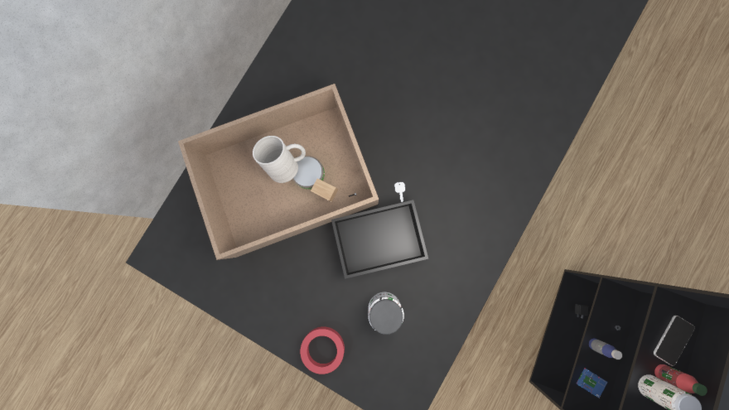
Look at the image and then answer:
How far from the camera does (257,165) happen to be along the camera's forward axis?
962 mm

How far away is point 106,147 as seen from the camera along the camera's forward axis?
110.7cm

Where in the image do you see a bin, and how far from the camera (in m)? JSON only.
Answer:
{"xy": [379, 238], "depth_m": 0.937}

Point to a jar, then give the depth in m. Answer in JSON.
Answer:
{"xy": [385, 313], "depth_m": 0.815}

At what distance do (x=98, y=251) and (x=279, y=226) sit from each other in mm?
1413

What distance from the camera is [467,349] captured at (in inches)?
67.63

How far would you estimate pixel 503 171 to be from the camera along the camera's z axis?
95.1 cm

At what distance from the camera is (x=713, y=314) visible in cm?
113.2

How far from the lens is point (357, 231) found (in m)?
0.940

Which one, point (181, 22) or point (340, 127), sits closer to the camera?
point (340, 127)

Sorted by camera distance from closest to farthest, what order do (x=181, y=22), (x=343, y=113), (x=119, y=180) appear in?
(x=343, y=113) < (x=181, y=22) < (x=119, y=180)

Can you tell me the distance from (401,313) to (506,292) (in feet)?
3.687

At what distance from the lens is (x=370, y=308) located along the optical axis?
833mm

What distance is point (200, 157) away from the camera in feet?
3.021

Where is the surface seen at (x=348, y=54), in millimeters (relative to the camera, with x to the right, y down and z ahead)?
(-45, -420, 991)

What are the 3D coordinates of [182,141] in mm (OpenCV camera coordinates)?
(-435, -152, 851)

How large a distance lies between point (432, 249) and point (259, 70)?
2.235ft

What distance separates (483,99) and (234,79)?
1.081 m

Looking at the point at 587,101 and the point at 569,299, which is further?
the point at 569,299

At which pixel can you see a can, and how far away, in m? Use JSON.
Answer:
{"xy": [308, 172], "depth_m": 0.922}
